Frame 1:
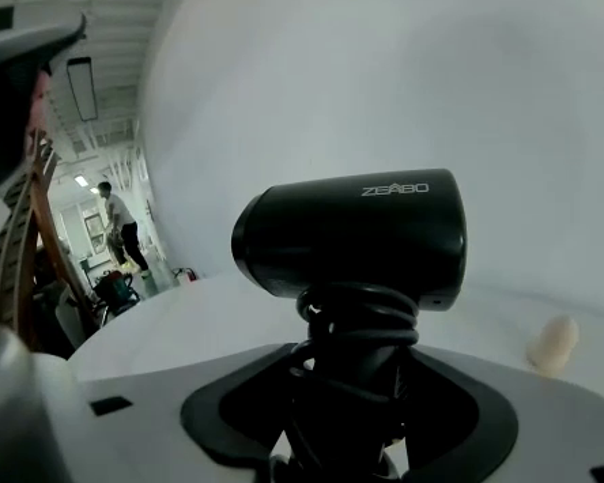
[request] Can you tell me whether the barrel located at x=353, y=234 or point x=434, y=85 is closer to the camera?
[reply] The barrel located at x=353, y=234 is in front.
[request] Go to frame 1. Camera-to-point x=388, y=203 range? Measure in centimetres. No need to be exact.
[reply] Somewhere near 9 cm.
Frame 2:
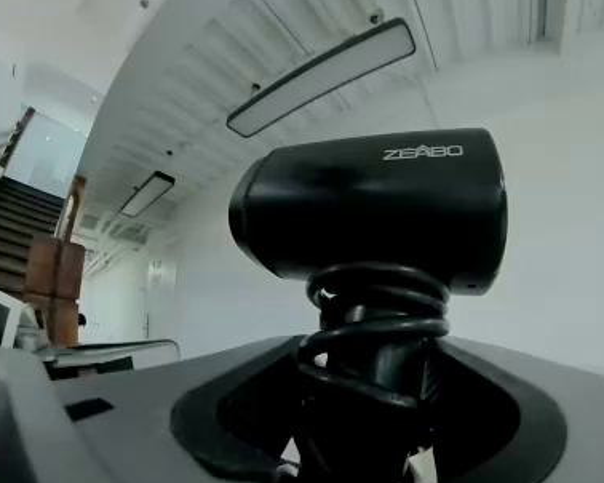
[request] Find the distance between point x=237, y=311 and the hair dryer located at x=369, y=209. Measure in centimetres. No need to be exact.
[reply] I'd say 209 cm.
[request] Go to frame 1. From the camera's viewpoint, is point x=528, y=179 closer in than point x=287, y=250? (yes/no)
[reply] No.
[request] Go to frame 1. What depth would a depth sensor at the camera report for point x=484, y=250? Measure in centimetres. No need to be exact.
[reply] Close to 26 cm.
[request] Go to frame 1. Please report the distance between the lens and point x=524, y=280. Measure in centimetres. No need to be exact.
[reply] Point x=524, y=280 sits about 22 cm away.
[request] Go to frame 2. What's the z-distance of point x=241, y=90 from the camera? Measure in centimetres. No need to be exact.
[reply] 158 cm, roughly.
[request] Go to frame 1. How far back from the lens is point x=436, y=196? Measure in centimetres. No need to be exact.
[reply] Depth: 8 cm.
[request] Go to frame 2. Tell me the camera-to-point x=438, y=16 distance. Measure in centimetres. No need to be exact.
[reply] Somewhere near 89 cm.
